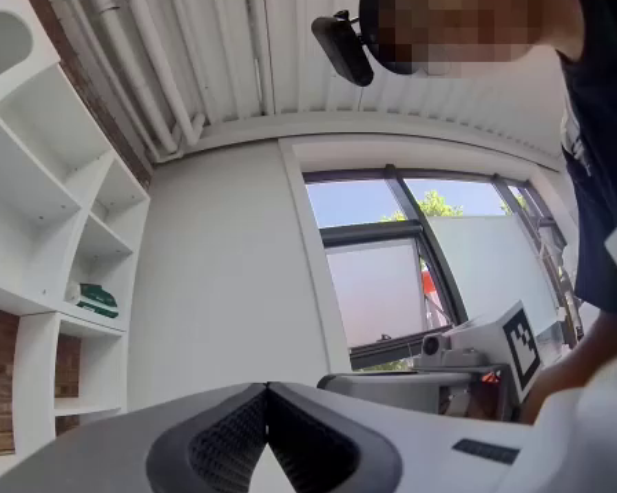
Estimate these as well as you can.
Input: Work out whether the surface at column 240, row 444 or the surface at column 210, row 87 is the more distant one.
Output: the surface at column 210, row 87
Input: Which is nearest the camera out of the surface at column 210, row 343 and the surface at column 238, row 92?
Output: the surface at column 210, row 343
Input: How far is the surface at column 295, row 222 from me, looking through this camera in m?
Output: 1.29 m
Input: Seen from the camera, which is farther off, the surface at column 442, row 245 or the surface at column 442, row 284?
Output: the surface at column 442, row 245
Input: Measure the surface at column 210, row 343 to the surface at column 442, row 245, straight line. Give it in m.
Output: 1.98 m
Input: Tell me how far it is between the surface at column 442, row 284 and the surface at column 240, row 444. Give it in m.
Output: 1.80 m
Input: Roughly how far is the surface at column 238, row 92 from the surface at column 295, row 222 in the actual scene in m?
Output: 1.26 m
